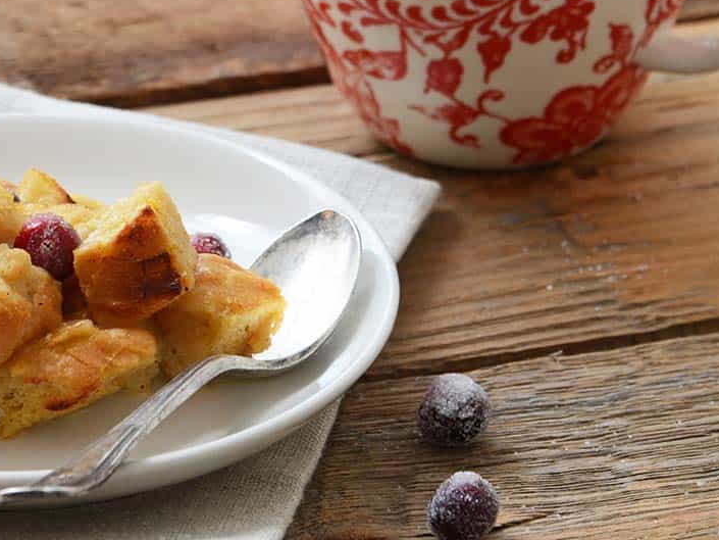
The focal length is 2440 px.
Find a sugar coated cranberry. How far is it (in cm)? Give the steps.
Pixel: (453, 410)
Edges: (430, 443), (473, 380)
Size in pixels = sqrt((473 - 430)^2 + (443 - 380)^2) = 76 px
Actual size: about 1.6 cm
Depth = focal length * actual size / size in pixels = 2440 * 1.6 / 76 = 51.4 cm
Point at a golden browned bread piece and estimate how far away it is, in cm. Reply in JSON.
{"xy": [61, 376], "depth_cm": 49.2}
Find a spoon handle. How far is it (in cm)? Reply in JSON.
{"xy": [119, 436], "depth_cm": 47.5}
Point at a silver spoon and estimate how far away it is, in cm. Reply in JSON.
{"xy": [305, 292], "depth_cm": 54.1}
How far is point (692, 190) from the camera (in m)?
0.626
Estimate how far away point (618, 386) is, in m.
0.544
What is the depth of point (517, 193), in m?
0.626
